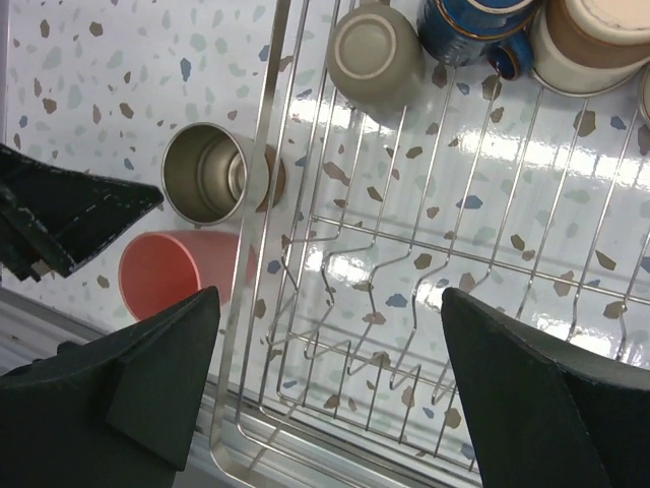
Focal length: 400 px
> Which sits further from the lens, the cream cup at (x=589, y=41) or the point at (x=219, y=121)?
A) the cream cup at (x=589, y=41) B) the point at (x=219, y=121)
B
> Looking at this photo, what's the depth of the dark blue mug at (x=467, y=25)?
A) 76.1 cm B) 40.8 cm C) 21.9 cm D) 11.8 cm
C
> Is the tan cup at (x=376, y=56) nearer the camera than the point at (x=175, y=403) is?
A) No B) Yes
A
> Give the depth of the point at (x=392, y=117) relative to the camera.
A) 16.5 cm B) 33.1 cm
B
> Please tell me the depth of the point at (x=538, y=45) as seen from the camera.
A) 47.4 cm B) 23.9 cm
B
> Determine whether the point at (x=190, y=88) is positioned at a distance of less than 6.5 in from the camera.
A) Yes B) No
B
